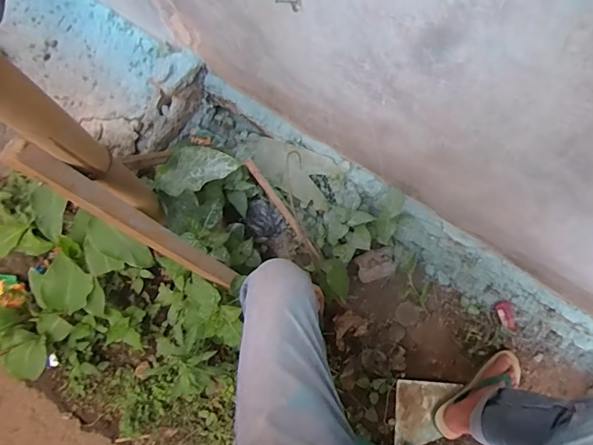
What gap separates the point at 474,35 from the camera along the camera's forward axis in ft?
1.64

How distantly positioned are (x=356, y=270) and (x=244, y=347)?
56.1cm

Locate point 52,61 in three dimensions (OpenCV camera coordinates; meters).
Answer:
(-0.661, -0.437, 1.217)

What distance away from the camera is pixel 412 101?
707 millimetres

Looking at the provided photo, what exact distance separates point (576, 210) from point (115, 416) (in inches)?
45.24

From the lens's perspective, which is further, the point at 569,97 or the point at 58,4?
the point at 58,4

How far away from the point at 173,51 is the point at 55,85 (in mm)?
337

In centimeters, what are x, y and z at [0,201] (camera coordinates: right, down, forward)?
(-73.6, -5.3, 112.9)

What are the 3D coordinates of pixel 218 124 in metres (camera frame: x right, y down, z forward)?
(-0.229, -0.289, 1.290)

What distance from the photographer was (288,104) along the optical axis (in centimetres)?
103.8

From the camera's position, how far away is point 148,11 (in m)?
1.05

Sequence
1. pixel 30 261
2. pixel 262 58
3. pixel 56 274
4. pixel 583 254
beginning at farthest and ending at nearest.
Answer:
pixel 30 261 > pixel 56 274 > pixel 262 58 > pixel 583 254

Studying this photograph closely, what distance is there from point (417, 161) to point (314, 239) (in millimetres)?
353

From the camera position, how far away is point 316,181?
1.18 meters

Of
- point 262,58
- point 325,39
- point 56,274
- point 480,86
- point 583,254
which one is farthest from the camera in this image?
point 56,274

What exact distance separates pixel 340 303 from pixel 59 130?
0.79 meters

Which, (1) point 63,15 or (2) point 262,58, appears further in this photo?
(1) point 63,15

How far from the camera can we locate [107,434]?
113.2cm

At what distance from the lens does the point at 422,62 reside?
60.2 cm

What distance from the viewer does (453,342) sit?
1.11 metres

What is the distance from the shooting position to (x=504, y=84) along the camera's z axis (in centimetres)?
53.7

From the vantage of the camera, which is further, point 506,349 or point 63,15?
point 63,15

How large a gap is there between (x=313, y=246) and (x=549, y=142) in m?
0.63
